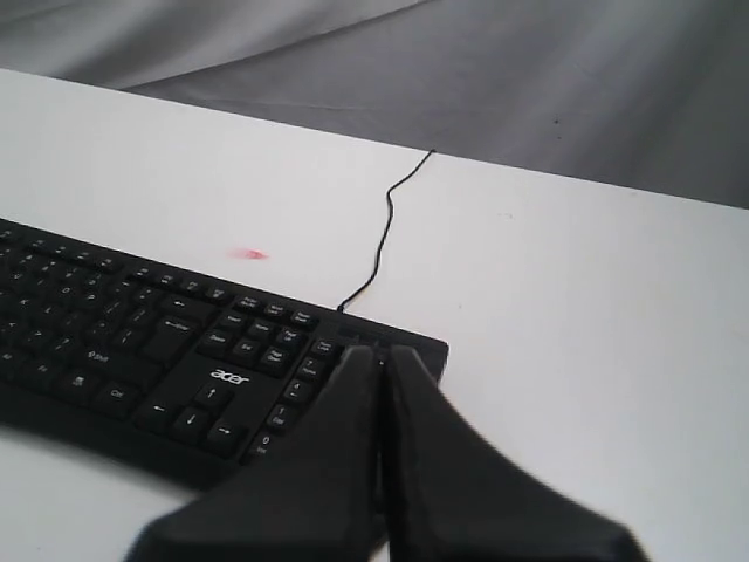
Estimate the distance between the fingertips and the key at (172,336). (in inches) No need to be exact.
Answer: It's 10 in.
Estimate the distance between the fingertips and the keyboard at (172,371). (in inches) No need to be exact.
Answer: It's 9 in.
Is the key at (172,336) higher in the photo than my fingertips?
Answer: Yes.
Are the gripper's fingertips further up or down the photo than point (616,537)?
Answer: In the photo, the gripper's fingertips appear further up.
